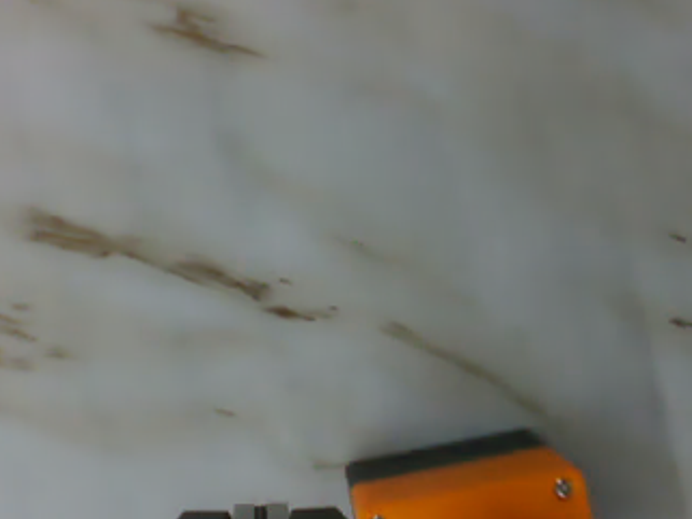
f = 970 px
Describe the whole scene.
A pale, marble-look surface with brown streaks fills most of the view, and the picture is slightly blurry. At the bottom edge, an orange object with a dark edge and a screw comes partly into view. To its left is the tip of a grey and black part, probably the gripper.

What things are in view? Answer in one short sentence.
A marble-look surface, part of an orange and black object, and a grey and black gripper tip.

Tell me the distance from the camera to pixel (557, 421). I need it in millimeters.
394 mm

Give me the range from the camera to the orange box @ (477, 517). I need it in millimeters.
328 mm

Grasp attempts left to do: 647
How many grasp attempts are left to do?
647 grasp attempts

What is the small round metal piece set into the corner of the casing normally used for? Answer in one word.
Fastening

